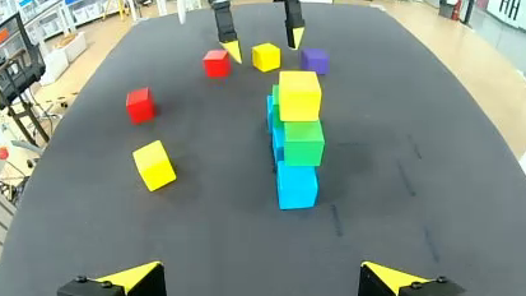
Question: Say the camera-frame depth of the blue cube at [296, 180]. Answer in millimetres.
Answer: I'd say 213 millimetres.

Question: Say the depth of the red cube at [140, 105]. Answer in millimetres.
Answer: I'd say 296 millimetres.

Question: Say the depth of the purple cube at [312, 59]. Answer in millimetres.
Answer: I'd say 343 millimetres.

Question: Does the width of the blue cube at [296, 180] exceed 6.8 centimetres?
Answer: no

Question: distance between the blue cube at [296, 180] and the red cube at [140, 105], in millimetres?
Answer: They're about 217 millimetres apart.

